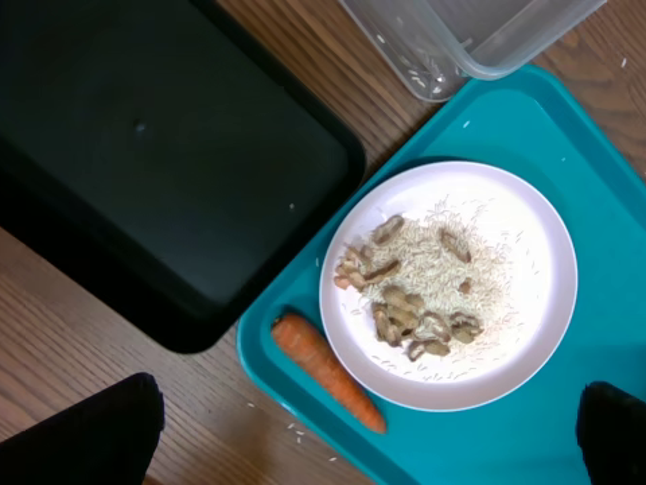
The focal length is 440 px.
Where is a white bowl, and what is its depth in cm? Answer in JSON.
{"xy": [431, 384], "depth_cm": 34.0}
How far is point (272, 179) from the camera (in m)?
0.306
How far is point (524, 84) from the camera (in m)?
0.300
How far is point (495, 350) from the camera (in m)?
0.339
